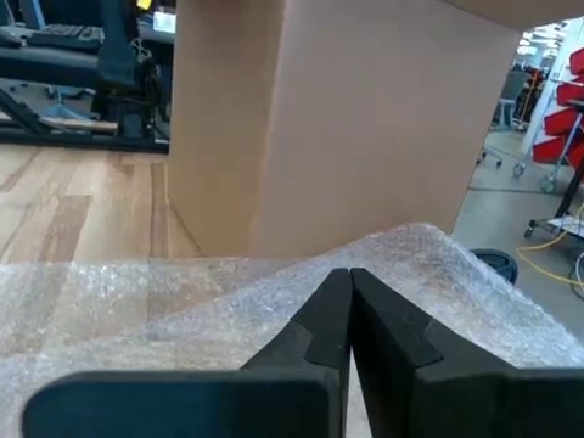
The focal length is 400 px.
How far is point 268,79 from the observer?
9.68 inches

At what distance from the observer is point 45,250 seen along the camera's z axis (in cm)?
36.2

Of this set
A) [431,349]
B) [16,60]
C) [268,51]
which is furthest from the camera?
[16,60]

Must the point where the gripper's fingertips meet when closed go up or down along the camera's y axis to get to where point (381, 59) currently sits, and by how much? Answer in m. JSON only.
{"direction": "up", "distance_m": 0.126}

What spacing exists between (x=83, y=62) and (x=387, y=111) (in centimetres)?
69.5

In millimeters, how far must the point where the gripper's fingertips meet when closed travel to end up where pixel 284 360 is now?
53

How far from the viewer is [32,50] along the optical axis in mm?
763

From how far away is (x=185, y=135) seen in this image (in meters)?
0.41

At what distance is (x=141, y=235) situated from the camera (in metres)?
0.41

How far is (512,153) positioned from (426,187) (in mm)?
4072

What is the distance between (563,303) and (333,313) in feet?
7.18

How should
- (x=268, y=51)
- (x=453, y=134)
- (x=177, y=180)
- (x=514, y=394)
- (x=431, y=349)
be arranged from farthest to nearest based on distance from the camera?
(x=177, y=180) > (x=453, y=134) > (x=268, y=51) > (x=431, y=349) > (x=514, y=394)

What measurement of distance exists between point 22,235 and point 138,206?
0.385ft

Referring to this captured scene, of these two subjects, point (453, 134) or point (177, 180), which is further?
point (177, 180)

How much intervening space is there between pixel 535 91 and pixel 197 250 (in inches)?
165.31

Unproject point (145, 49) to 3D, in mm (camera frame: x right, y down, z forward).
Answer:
(-231, -269, 640)

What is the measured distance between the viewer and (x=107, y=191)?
487 millimetres

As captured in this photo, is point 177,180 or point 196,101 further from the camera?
point 177,180

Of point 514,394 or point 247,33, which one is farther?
point 247,33

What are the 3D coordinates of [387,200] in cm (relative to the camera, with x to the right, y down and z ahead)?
(8.0, -1.6, 32.4)

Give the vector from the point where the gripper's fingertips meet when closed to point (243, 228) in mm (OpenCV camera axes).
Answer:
(-53, -12, 191)

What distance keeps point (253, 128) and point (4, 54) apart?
71.4 centimetres

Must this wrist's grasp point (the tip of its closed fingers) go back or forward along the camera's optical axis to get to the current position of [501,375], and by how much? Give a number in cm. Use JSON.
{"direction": "back", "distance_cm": 7.2}

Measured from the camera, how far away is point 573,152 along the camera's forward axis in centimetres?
320.8

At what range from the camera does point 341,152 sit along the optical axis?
0.28 m

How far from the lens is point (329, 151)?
279mm

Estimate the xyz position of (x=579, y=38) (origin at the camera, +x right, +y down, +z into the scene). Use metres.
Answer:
(2.309, -1.453, 2.992)
